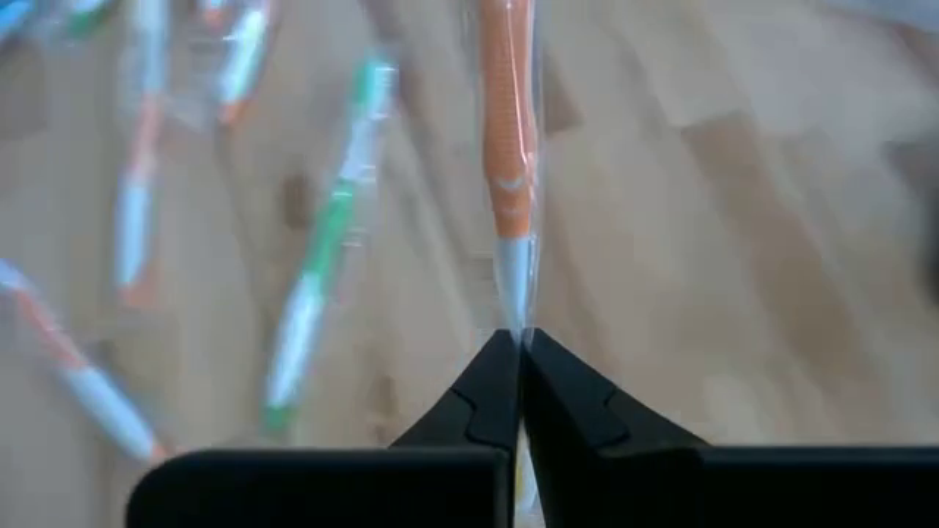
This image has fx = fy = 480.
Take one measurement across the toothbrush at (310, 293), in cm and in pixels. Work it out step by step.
True size ≈ 19.7 cm
Opposite edges: (267, 431), (385, 59)
Size in pixels = √((385 - 267)² + (431 - 59)²) = 390 px
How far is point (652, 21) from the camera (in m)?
0.264
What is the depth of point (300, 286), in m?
0.224
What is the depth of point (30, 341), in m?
0.222
